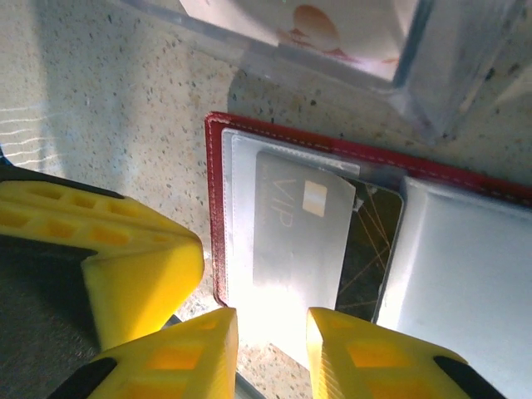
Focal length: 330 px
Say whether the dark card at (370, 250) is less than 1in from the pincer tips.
No.
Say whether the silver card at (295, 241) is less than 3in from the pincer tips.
Yes.
